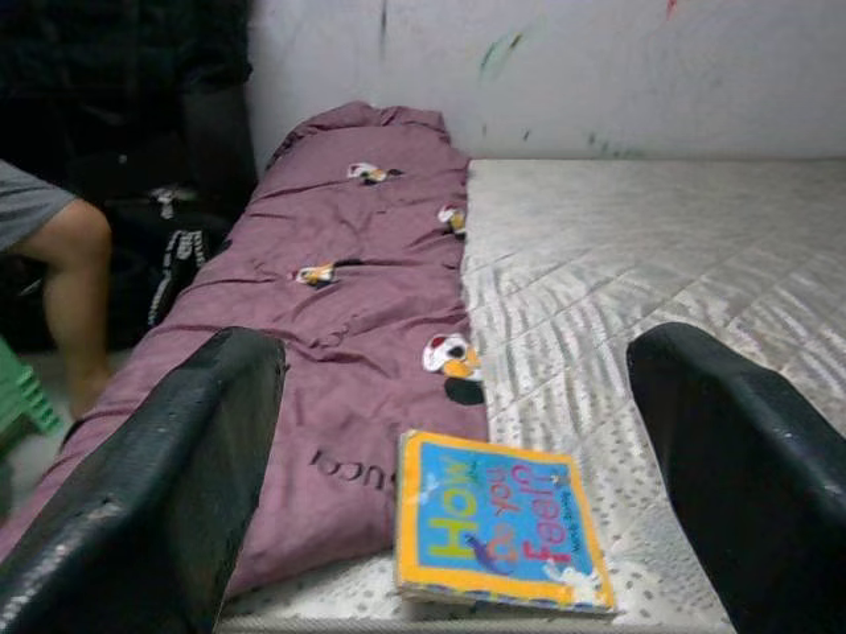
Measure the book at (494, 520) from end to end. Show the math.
True span ≈ 17.9 cm
Edge pixels: (397, 512), (595, 530)
Span in the image = √((595 − 397)² + (530 − 512)²) = 199 px
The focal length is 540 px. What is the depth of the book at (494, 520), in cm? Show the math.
Distance from the camera = focal length × true span / span in the image = 540 × 17.9 / 199 = 48.6 cm
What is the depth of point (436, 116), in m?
1.398
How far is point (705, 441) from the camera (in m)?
0.079
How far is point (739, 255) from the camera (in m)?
0.953
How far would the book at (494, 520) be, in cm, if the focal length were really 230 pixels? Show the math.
Distance from the camera = focal length × true span / span in the image = 230 × 17.9 / 199 = 20.7 cm
